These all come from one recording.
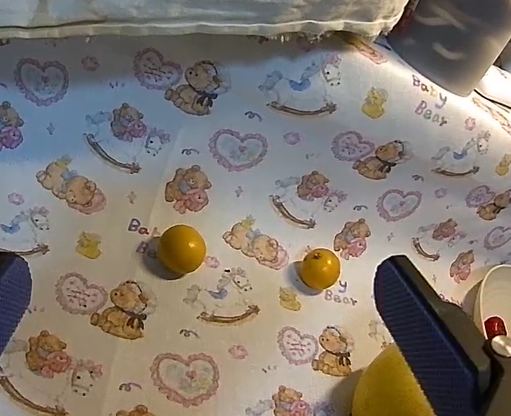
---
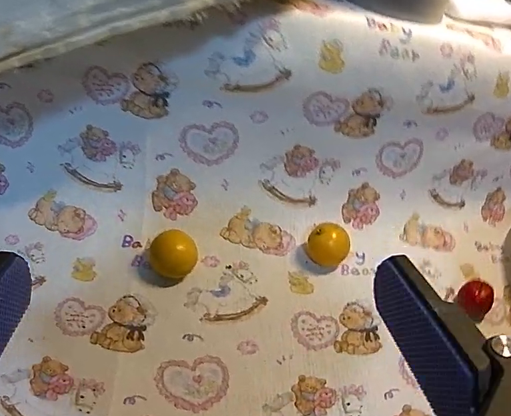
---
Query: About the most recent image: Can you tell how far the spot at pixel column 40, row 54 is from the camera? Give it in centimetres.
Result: 15.6 cm
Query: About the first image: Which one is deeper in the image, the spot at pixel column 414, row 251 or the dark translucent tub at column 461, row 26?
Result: the spot at pixel column 414, row 251
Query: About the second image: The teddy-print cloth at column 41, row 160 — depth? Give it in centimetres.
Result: 24.2 cm
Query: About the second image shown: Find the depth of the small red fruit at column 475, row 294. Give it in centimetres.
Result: 23.3 cm
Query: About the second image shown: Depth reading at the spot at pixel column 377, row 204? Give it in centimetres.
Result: 29.3 cm
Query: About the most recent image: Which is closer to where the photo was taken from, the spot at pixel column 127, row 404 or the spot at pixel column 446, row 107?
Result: the spot at pixel column 127, row 404
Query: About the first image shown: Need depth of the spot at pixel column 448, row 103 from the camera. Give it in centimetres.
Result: 24.4 cm
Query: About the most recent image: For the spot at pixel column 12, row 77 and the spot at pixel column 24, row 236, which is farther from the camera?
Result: the spot at pixel column 24, row 236
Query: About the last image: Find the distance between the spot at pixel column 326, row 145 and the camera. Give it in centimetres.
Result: 26.1 cm
